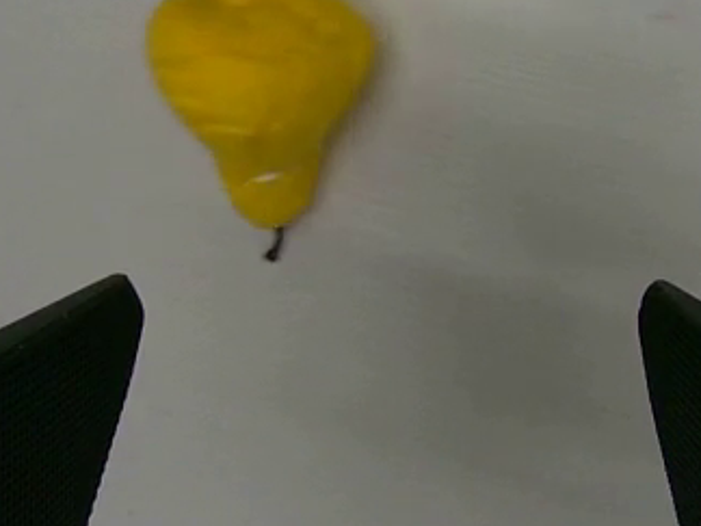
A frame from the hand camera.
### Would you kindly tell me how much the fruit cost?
Sorry, the photo can't show its price.

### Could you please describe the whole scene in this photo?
A yellow pear with a short dark stem lies on a plain, pale grey surface, with its top edge cut off by the frame. Two dark, textured gripper fingers reach in from the lower left and right edges. The surface between them is empty, with some soft shadows.

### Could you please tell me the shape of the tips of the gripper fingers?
Tapered with rounded ends.

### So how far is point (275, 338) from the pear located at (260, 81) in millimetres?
120

